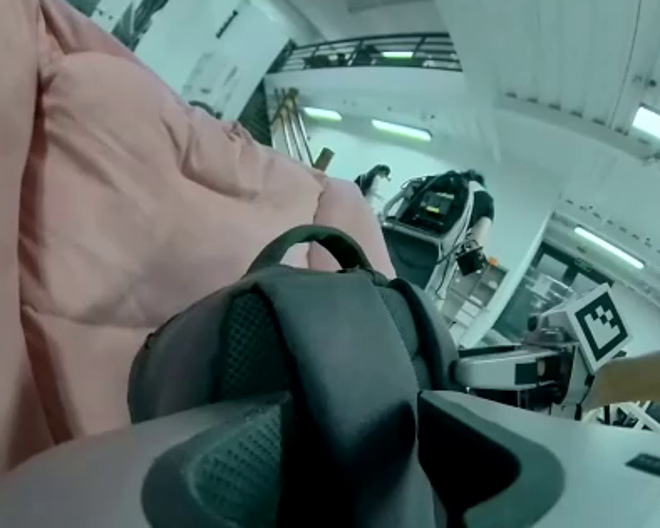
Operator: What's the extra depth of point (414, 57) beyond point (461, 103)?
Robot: about 0.46 metres
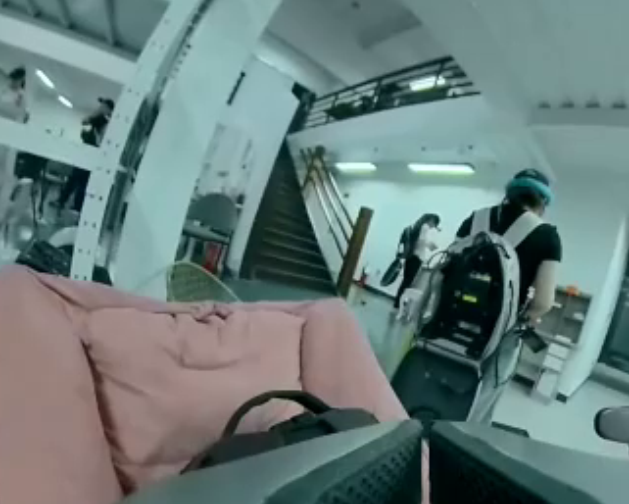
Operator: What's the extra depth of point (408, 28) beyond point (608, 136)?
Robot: about 3.49 metres
